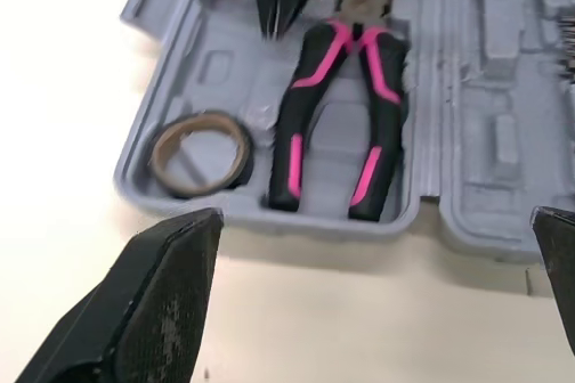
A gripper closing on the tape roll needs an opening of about 1.6 in.
